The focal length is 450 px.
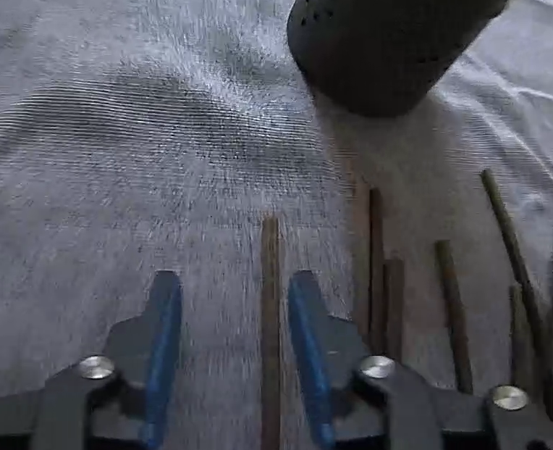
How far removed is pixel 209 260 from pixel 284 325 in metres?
0.032

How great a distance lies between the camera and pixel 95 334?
4.86 inches

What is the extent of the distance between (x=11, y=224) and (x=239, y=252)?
7.6cm

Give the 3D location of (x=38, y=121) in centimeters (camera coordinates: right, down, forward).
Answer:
(-8.4, -3.5, 13.8)

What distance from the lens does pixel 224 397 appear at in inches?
5.12

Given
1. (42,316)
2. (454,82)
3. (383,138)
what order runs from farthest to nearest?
(454,82)
(383,138)
(42,316)

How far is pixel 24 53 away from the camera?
144 mm

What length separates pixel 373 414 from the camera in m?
0.079

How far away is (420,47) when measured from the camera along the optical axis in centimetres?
15.0

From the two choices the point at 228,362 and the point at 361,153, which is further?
the point at 361,153

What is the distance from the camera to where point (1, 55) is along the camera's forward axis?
5.54 inches

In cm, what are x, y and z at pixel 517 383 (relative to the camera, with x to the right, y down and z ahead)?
(10.6, 7.2, 16.6)

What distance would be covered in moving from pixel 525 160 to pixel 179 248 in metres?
0.189

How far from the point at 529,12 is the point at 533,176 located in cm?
18.1

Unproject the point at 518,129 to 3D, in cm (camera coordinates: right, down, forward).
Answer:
(14.1, -5.0, 22.5)

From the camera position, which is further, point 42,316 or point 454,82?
point 454,82

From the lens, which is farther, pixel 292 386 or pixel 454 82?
pixel 454 82

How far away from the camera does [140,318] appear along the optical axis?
0.333ft

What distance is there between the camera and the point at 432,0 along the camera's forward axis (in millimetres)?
129

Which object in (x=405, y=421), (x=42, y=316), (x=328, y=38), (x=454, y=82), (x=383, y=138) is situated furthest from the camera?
(x=454, y=82)

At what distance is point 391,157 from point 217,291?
94mm

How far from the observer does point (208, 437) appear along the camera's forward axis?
0.407 ft

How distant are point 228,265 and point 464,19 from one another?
119 millimetres
